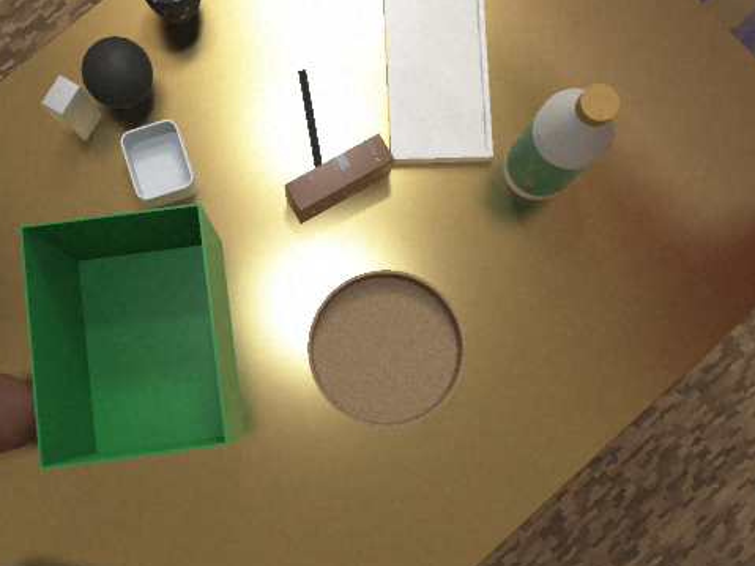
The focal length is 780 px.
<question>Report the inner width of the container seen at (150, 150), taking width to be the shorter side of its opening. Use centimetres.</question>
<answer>5.2 cm</answer>
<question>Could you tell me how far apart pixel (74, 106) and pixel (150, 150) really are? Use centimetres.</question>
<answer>8.6 cm</answer>
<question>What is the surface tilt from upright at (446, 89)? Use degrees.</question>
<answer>90 degrees</answer>
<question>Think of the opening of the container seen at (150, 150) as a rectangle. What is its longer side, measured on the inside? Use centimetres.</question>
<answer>6.6 cm</answer>
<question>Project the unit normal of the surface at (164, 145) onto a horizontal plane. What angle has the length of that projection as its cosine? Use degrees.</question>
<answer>90 degrees</answer>
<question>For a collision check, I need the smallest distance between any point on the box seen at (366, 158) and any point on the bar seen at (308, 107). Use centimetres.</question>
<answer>0.6 cm</answer>
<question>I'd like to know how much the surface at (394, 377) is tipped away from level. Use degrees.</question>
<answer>0 degrees</answer>
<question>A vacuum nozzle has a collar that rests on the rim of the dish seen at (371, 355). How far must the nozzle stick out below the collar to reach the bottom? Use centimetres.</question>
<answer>2.0 cm</answer>
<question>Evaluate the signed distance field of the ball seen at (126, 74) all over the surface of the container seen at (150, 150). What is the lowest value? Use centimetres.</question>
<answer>2.5 cm</answer>
